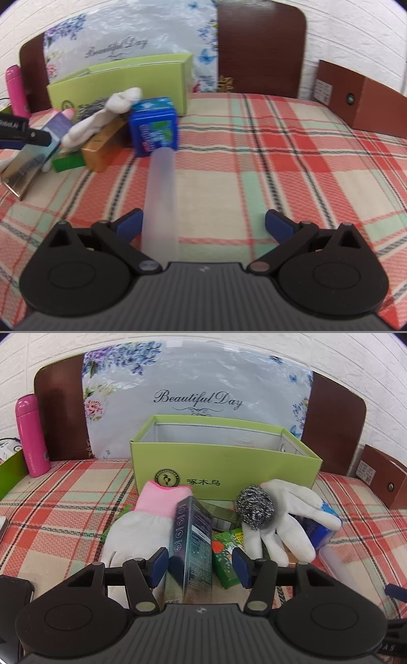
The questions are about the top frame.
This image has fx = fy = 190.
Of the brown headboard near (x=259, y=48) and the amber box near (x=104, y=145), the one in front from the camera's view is the amber box.
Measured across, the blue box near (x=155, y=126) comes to 54 mm.
